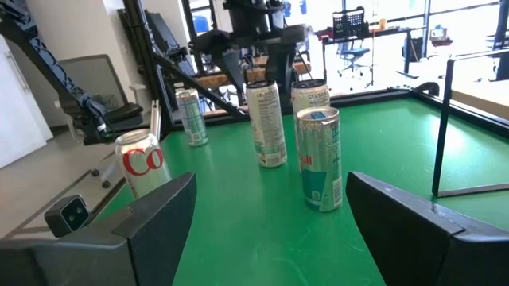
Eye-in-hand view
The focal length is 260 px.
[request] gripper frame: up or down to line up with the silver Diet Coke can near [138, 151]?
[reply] down
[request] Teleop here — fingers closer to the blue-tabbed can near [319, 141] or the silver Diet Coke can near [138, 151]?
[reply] the blue-tabbed can
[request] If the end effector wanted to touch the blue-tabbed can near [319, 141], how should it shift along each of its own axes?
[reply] 0.071 m right; 0.056 m down; 0.205 m forward
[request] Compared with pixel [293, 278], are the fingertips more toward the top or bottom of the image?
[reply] top
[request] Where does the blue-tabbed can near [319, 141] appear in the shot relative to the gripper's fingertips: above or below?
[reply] above
